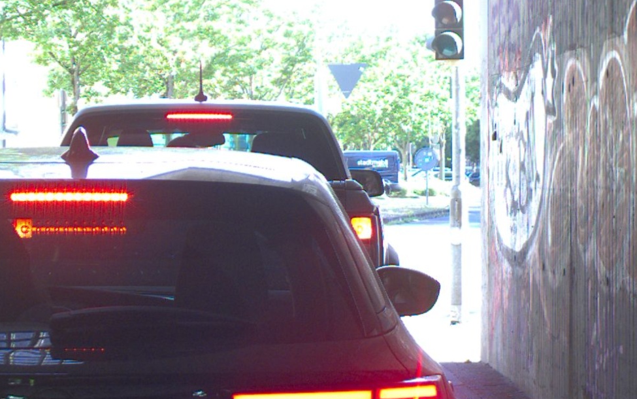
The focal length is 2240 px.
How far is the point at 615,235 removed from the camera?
36.3ft

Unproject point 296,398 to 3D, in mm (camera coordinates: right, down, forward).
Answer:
(-43, 385, 4366)

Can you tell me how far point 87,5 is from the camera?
61.4 meters

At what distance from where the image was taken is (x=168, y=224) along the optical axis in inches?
187

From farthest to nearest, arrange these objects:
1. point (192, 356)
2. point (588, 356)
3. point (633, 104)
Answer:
1. point (588, 356)
2. point (633, 104)
3. point (192, 356)

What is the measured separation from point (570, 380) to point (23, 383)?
28.3 feet

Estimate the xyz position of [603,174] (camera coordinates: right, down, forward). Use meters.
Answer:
(1.45, -0.13, 11.43)

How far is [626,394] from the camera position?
1094 centimetres

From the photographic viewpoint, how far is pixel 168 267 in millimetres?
4797

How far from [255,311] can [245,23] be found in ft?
238

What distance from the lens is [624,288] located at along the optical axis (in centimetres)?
1088

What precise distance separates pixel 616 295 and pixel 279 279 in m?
6.63

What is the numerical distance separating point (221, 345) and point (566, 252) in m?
8.42

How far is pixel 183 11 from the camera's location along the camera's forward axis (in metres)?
67.8

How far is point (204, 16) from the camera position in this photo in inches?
3062

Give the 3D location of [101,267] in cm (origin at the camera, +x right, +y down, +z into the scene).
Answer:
(-47, 15, 480)

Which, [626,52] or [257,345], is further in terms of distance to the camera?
[626,52]

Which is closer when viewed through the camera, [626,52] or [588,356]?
[626,52]

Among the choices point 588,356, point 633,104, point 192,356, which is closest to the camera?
point 192,356

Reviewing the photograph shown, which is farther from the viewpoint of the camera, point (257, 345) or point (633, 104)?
point (633, 104)

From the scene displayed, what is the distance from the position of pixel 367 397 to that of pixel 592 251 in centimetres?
754

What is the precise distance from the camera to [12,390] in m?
4.20

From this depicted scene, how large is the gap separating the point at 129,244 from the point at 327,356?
1.73 feet
